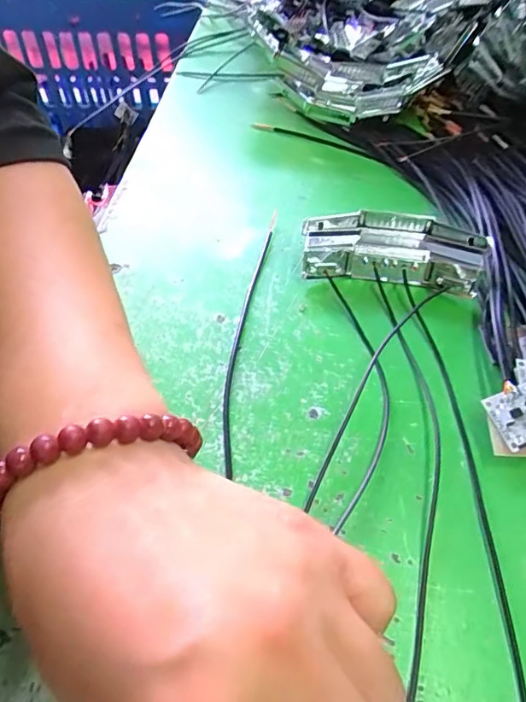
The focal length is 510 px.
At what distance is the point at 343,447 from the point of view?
0.224 m

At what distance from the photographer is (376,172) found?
14.64 inches

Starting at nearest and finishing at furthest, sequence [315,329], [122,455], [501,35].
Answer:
[122,455] → [315,329] → [501,35]

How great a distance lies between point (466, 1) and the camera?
37.8 centimetres

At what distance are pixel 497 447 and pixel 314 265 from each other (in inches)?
5.25

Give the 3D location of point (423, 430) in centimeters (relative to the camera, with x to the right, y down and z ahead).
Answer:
(7.3, 3.6, 23.3)

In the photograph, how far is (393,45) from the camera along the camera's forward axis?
1.192 ft

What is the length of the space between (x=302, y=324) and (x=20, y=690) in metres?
0.193

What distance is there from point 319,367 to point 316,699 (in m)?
0.156

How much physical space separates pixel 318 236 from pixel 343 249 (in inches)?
0.65

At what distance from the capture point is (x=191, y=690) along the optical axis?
0.350ft

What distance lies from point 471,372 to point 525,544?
85mm

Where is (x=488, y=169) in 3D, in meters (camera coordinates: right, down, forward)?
(0.158, -0.127, 0.356)

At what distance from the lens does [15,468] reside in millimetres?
140

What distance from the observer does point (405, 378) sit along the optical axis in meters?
0.248

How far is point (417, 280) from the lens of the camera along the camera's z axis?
11.36 inches

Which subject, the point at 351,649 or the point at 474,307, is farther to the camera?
the point at 474,307

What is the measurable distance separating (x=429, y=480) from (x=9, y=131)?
23.5 cm

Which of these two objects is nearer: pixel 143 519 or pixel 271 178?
pixel 143 519

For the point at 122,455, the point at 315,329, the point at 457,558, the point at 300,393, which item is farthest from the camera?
the point at 315,329

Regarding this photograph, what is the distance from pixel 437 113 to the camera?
400 millimetres

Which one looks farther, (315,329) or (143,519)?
(315,329)

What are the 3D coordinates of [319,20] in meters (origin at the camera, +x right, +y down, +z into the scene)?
(0.050, -0.289, 0.445)
